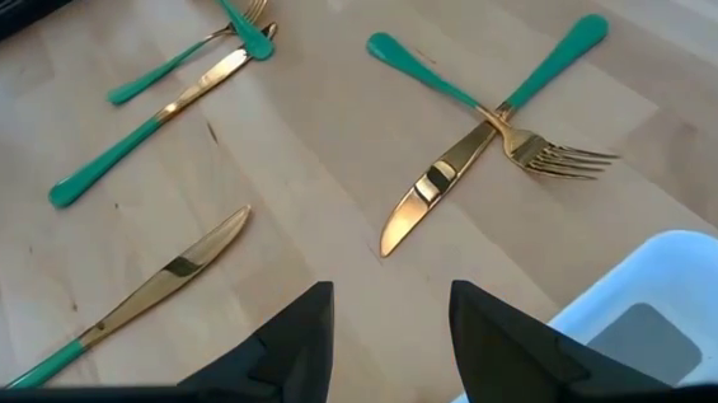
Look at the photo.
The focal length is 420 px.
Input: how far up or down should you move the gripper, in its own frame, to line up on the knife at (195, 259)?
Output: down by 2.2 inches
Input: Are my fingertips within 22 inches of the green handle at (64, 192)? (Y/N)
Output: Y
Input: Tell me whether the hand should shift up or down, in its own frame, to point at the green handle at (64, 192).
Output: down
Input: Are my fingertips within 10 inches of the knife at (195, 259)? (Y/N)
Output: Y
